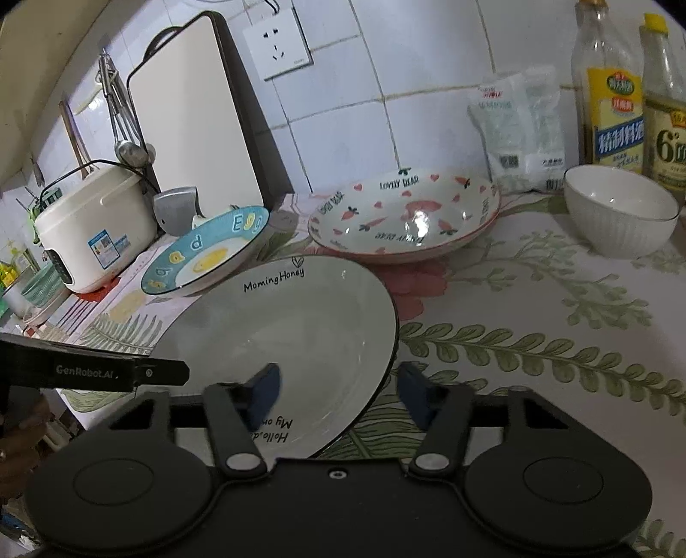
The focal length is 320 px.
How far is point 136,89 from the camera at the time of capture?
0.431 metres

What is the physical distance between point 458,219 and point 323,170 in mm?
247

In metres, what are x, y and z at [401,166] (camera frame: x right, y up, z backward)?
(0.090, 0.185, -0.415)

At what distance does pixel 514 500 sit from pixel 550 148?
0.374 metres

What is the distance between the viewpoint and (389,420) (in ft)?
0.559

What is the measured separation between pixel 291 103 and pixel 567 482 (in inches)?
19.60

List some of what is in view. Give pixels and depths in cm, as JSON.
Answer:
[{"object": "pink carrot-print dish", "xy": [405, 215], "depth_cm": 34.1}]

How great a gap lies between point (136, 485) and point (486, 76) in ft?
1.447

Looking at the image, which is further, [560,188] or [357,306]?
[560,188]

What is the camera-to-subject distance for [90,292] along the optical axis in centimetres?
53.0

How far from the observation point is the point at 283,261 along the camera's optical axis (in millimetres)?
282

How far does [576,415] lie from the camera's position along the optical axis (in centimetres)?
12.9

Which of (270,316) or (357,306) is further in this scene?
(270,316)

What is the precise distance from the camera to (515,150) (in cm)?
28.9

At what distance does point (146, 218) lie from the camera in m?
0.586

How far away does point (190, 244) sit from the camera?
18.09 inches

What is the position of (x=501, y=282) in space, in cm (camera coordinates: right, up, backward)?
(12.8, 1.2, -22.6)

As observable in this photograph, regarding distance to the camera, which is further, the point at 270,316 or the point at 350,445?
the point at 270,316
